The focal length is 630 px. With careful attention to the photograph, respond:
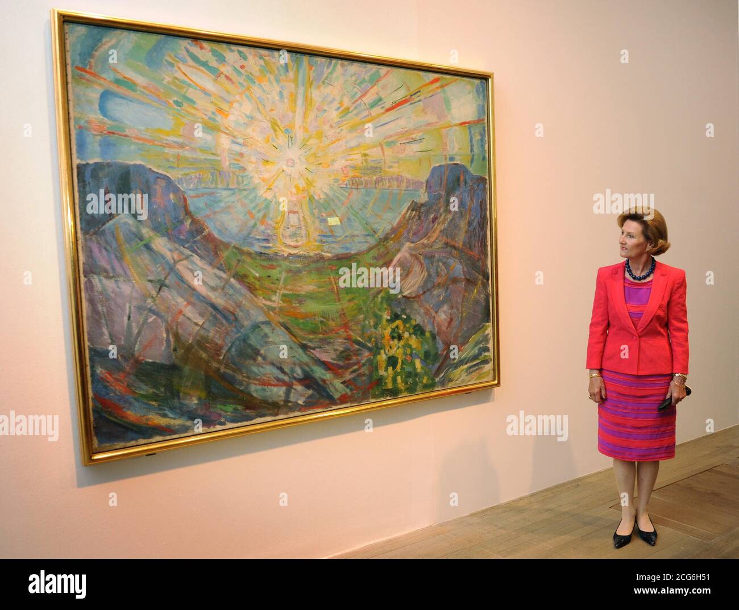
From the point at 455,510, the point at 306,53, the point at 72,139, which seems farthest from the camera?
the point at 455,510

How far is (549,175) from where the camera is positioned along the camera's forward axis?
4.01 m

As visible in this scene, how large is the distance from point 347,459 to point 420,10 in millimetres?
2448

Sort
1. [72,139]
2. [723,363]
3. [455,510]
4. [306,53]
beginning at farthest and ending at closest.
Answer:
[723,363] → [455,510] → [306,53] → [72,139]

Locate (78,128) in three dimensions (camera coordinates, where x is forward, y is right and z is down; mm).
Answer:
(2504, -1160, -704)

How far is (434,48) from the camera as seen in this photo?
11.4ft

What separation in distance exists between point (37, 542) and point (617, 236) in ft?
12.8

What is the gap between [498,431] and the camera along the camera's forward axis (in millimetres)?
3871

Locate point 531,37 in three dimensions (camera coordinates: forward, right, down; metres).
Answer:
(3.89, 1.01, -1.66)

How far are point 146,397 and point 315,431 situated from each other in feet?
2.85

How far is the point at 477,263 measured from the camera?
362cm

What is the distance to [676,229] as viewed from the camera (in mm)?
4883

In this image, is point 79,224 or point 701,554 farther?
point 701,554

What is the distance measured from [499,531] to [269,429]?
1.45m

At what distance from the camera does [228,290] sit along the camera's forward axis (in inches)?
112

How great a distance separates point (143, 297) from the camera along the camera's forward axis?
2656 millimetres

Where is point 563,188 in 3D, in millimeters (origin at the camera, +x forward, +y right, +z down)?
(4086, 1260, -761)

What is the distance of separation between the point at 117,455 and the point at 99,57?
1625 millimetres

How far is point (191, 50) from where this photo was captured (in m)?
2.73

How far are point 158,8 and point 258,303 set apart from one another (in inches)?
52.6

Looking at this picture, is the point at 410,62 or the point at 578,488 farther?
the point at 578,488

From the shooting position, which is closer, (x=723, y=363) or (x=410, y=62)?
(x=410, y=62)

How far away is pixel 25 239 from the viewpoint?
248cm
